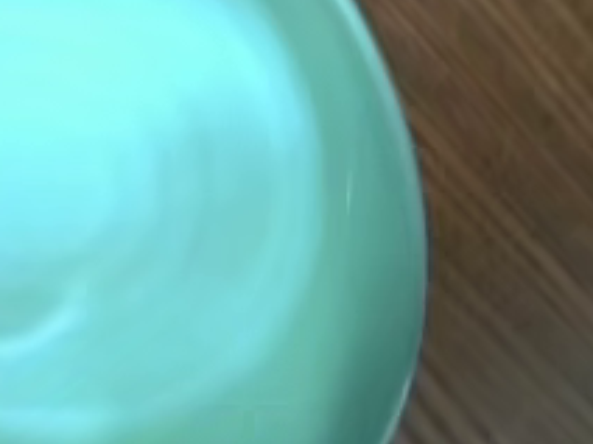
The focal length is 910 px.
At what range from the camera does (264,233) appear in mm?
144

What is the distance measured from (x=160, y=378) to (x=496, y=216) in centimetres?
6.2

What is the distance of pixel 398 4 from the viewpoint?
137 mm

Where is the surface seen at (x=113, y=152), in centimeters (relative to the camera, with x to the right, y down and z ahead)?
(-2.8, -1.0, 14.4)

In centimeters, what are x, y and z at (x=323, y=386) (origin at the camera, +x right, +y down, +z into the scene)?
(0.4, 2.4, 13.2)

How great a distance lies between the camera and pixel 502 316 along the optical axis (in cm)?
15.3

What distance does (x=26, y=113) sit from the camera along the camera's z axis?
0.143 metres

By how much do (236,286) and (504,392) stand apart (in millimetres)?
51

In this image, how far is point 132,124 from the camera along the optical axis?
5.60 inches

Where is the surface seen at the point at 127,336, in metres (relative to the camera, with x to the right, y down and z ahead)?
(-0.028, 0.019, 0.153)

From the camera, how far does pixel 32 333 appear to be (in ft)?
0.508

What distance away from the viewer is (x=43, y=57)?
14.0cm

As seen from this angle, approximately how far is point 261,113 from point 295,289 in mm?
28

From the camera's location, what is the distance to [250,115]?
14.0 centimetres

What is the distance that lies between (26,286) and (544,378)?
0.293ft

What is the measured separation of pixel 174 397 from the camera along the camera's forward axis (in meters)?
0.150

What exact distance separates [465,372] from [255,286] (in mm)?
41
